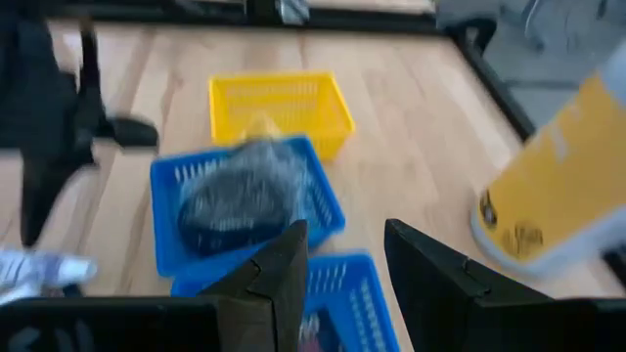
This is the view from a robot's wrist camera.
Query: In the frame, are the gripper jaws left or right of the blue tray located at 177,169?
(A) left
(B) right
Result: (B) right
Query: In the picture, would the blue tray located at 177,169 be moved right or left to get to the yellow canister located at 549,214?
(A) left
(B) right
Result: (B) right
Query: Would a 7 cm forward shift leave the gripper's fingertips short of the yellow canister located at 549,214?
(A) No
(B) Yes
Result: (B) Yes
